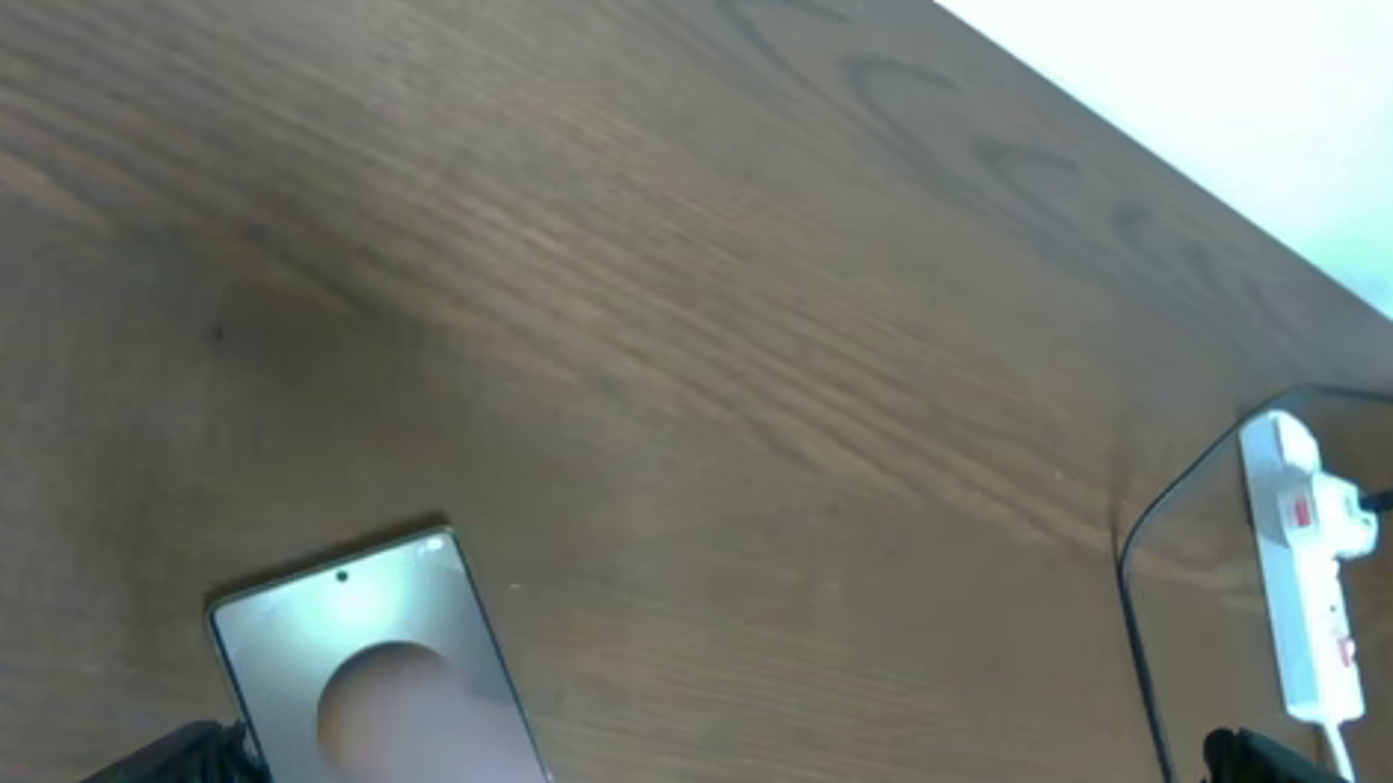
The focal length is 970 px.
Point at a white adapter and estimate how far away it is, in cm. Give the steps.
Location: (1314, 526)
Opposite edges: (1297, 420), (1349, 718)
Apparent size = √((1349 - 1297)² + (718 - 420)²) = 303 px
True size ≈ 19.9 cm
Distance from the camera = focal length × true size / apparent size = 970 × 19.9 / 303 = 63.7 cm
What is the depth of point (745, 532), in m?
0.402
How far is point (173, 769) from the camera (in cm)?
8.3
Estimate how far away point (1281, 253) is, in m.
0.826
